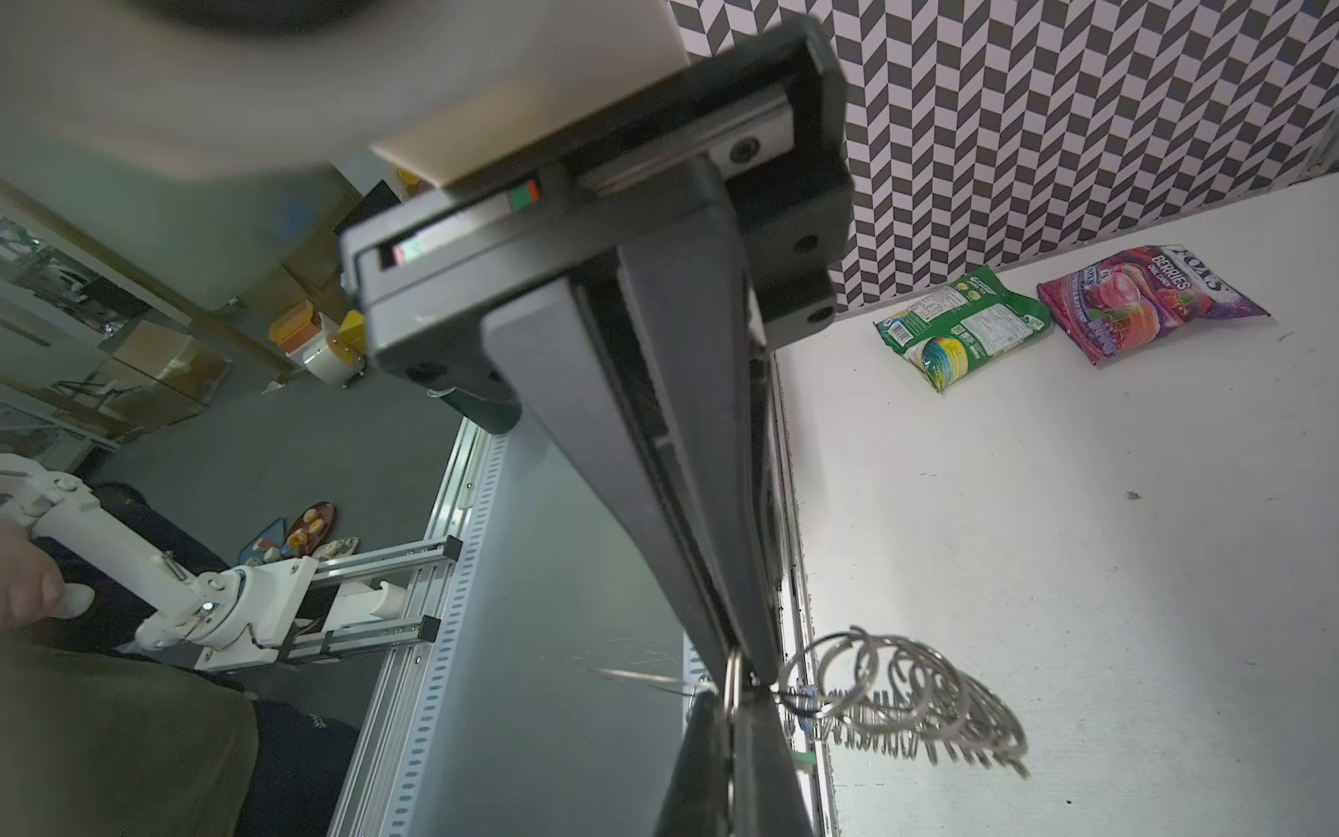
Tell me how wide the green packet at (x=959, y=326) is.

0.154 m, roughly.

